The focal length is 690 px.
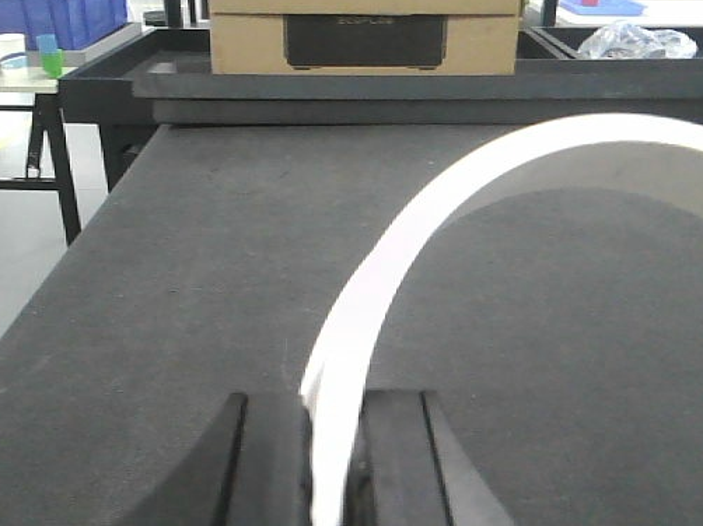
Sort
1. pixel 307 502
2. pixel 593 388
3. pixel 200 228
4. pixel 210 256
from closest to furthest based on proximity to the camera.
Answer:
pixel 307 502 → pixel 593 388 → pixel 210 256 → pixel 200 228

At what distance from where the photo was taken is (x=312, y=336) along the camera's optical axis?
56.1 centimetres

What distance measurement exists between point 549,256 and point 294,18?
553 mm

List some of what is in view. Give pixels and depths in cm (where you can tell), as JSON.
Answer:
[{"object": "PVC pipe", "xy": [478, 182], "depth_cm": 13.8}, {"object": "clear plastic bag", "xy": [630, 41]}]

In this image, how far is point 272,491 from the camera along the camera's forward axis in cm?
8.0

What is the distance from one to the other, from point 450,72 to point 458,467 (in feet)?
3.37

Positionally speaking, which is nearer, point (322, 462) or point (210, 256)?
point (322, 462)

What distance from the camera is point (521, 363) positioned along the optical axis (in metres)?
0.54

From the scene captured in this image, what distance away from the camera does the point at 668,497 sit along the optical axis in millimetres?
422

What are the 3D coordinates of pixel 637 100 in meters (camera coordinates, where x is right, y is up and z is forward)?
(0.429, 0.246, 1.060)

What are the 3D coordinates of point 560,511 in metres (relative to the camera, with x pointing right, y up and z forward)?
(0.120, -0.142, 0.412)

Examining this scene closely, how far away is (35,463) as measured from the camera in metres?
0.44

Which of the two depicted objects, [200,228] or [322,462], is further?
[200,228]

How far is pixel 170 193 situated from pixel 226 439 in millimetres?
775

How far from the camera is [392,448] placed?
0.09m

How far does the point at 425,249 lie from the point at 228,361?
0.25 meters

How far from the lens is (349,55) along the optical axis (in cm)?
103.7

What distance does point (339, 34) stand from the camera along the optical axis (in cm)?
102.3
